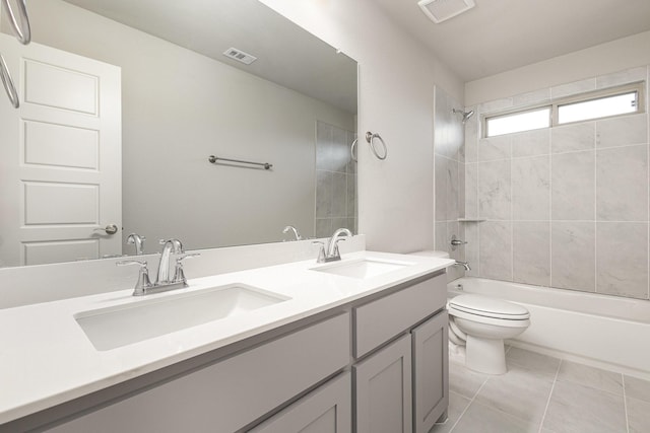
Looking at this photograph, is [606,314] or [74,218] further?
[606,314]

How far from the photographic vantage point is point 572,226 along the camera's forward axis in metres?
2.66

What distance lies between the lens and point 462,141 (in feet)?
10.5

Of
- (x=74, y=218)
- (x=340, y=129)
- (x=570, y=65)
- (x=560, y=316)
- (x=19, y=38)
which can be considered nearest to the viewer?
(x=19, y=38)

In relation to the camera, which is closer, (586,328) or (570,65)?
(586,328)

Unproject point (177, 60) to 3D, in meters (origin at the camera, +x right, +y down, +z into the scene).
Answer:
(-0.54, -0.57, 1.09)

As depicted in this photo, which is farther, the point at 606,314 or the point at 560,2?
the point at 606,314

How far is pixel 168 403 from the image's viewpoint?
53cm

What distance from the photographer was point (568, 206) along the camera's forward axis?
2672 mm

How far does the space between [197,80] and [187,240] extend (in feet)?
2.01

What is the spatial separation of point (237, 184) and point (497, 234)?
9.25ft

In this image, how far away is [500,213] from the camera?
120 inches

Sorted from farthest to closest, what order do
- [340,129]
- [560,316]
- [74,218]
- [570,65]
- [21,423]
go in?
[570,65] > [560,316] > [340,129] > [74,218] > [21,423]

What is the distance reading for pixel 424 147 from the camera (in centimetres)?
253

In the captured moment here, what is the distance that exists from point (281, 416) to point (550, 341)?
238 cm

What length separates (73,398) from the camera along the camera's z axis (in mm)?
413

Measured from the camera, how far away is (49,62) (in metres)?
0.83

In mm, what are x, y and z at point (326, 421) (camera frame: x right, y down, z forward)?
(4, 564, 820)

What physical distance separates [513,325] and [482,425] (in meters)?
0.60

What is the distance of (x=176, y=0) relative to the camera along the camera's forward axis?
1081 mm

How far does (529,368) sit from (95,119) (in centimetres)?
275

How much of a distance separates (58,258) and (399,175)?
195 centimetres

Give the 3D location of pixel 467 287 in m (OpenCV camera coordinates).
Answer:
(1.43, 0.71, 2.99)
